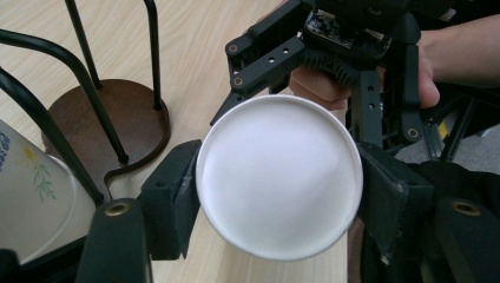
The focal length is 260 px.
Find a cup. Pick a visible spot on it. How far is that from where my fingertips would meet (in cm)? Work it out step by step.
Where the fingertips would meet: at (272, 158), depth ~ 11.4 cm
Cup: at (280, 172), depth ~ 8.1 cm
Ahead = object depth - fingertip depth = 8.1 - 11.4 = -3.3 cm
Right of the fingertips ~ 0.0 cm
Down from the fingertips ~ 0.2 cm
Total distance = sqrt(ahead**2 + right**2 + down**2) = sqrt((-3.3)**2 + 0.0**2 + 0.2**2) = 3.3 cm
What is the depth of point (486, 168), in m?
1.25
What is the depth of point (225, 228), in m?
0.08
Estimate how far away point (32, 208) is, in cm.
12.2
